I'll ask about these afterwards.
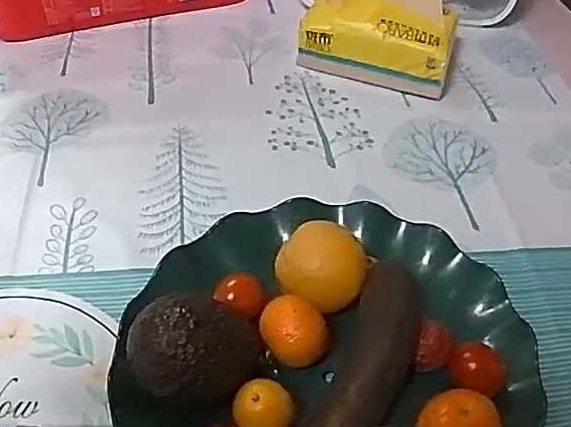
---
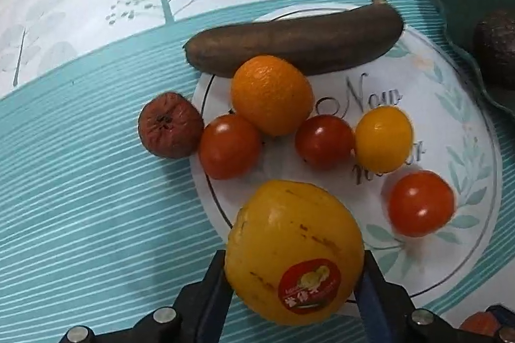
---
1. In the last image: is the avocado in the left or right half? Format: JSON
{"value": "right"}
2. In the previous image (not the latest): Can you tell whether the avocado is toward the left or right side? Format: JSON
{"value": "left"}
